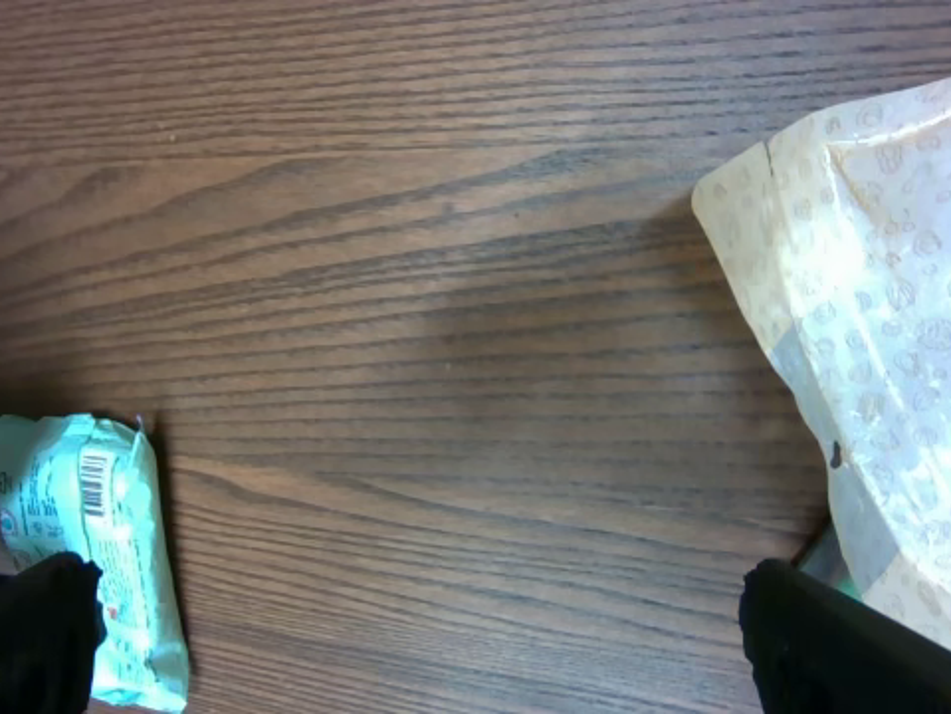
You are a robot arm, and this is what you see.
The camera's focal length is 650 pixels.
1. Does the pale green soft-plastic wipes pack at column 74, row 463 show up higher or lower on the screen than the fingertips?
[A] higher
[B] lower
[A]
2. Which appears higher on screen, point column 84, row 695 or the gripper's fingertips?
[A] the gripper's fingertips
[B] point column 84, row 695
[A]
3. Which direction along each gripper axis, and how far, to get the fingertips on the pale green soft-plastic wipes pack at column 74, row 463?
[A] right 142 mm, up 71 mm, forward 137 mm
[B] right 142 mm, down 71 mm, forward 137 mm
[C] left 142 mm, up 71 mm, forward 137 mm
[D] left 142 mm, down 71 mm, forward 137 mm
[D]
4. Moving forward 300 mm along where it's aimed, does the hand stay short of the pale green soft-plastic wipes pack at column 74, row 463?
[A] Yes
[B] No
[B]
